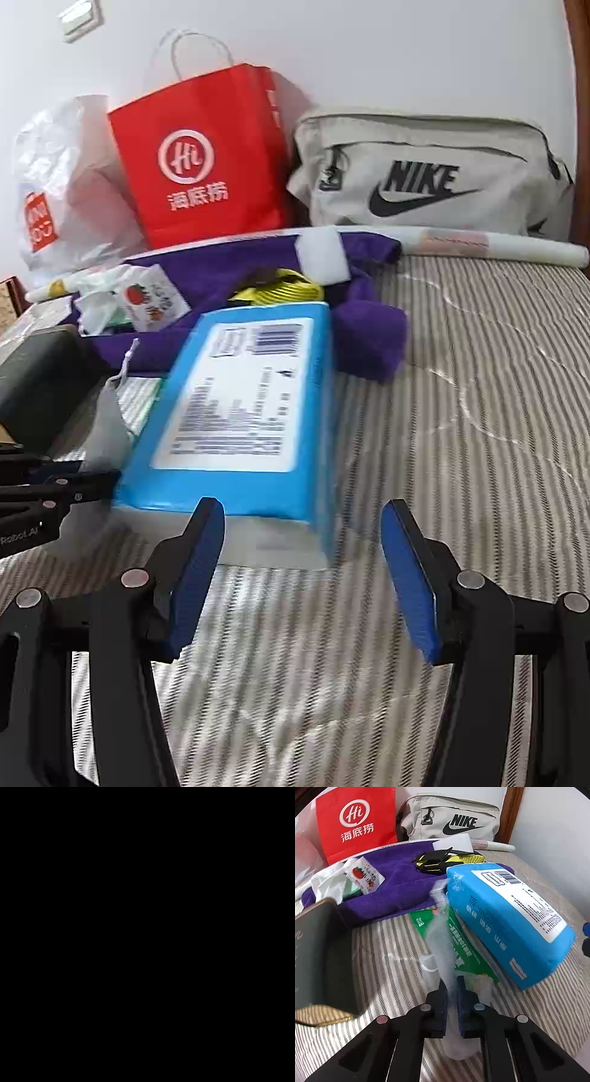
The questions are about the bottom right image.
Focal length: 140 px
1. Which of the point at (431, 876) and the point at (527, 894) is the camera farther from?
the point at (431, 876)
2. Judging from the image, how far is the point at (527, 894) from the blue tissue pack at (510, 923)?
60 mm
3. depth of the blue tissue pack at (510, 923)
105 mm
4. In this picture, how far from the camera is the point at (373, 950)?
147 mm
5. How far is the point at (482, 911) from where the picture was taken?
132 mm
